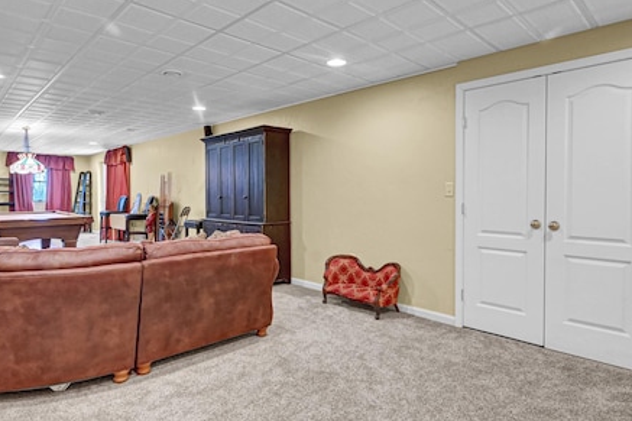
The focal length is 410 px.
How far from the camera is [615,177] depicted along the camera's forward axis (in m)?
3.04

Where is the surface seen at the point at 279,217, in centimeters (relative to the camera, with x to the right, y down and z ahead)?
(-50, 11, 563)

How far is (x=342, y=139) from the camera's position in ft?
16.6

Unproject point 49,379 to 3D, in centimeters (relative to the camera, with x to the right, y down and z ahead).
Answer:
(-160, 102, 240)

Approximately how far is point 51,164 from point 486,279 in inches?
483

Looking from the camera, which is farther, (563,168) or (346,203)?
(346,203)

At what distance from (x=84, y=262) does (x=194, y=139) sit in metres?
5.50

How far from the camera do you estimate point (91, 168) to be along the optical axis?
12.2m

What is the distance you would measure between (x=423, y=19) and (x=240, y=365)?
2.81 m

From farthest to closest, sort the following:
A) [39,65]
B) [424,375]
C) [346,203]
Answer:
[346,203] → [39,65] → [424,375]

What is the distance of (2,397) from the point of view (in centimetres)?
238

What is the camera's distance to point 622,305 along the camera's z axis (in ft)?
9.87

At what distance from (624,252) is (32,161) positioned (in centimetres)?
848

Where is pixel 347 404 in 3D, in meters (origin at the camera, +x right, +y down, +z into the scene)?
(0.19, 1.15, 2.40)

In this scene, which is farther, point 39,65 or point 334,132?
point 334,132

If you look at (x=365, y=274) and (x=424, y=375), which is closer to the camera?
(x=424, y=375)

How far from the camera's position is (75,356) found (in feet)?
8.06

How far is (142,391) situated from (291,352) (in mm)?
1128

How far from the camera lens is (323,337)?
3533 mm

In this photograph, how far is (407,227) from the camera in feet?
14.4

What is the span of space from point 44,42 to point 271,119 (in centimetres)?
314

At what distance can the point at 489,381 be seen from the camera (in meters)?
2.74

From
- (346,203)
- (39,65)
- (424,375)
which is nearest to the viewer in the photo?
(424,375)
